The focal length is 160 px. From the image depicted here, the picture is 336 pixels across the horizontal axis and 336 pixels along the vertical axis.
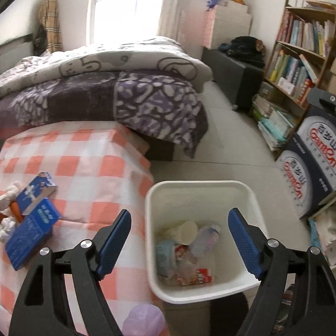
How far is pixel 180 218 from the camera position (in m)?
0.391

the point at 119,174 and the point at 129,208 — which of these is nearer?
the point at 129,208

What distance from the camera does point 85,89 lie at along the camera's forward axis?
1.315 feet

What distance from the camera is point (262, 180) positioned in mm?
665

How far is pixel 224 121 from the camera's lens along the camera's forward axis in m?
0.972

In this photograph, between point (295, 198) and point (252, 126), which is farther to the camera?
point (252, 126)

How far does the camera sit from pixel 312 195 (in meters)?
0.466

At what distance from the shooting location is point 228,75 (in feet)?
3.515

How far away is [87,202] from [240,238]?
0.848ft

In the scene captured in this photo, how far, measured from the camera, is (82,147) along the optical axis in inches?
13.35

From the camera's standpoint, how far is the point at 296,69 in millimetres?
545

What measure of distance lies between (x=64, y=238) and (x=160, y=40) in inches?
60.99

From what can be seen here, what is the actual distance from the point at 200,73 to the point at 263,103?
617 mm

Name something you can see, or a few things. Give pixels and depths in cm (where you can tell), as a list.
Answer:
- clear plastic bottle (206, 238)
- checked tablecloth (92, 165): 30.8 cm
- paper cup (187, 231): 40.4 cm
- orange scrap (15, 209)
- white bin (157, 196): 30.0 cm
- bookshelf (299, 64)

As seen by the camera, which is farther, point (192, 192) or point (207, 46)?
point (207, 46)

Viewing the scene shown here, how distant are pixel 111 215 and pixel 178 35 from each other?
231.4cm

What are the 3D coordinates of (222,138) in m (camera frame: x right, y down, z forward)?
(0.303, -0.169, 0.845)

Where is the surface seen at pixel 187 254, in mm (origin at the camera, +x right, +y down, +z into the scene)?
(51, 245, 399)
